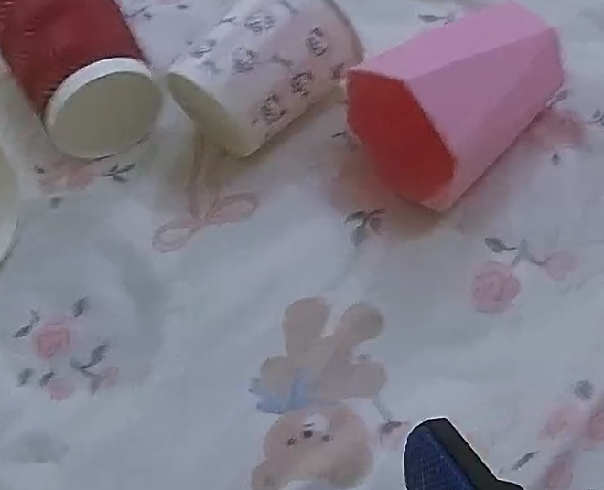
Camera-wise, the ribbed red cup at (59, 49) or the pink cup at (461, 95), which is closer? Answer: The pink cup.
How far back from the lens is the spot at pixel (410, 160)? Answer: 22.7 centimeters.
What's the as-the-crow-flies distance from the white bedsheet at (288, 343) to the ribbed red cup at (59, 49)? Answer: 17.6 centimeters.
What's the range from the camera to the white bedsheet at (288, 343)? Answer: 21.9 centimeters.
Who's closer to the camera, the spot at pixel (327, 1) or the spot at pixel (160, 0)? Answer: The spot at pixel (327, 1).
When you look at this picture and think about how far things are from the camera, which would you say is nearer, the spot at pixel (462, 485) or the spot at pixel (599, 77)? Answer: The spot at pixel (462, 485).
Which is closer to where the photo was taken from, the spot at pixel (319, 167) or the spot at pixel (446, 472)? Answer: The spot at pixel (446, 472).
